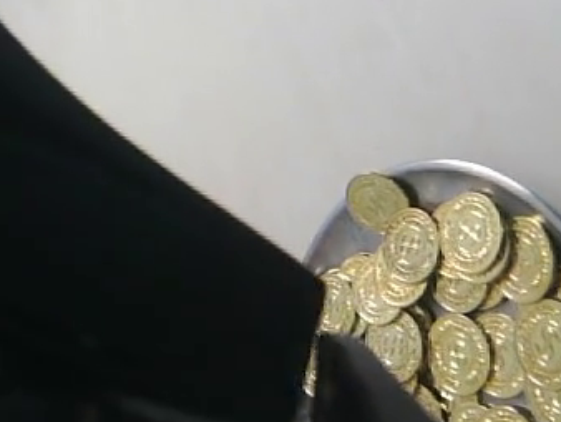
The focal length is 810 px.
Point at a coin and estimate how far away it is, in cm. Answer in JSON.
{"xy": [551, 351], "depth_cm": 31.9}
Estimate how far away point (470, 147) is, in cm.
37.0
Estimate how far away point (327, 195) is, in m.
0.453
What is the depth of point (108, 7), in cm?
74.2
